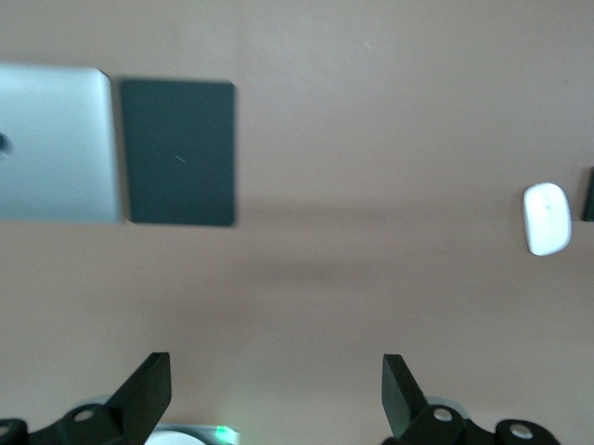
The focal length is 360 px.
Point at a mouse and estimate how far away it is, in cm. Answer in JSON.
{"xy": [547, 218], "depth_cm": 54.3}
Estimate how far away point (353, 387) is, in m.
0.631
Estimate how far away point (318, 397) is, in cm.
63.6
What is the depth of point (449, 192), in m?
0.539
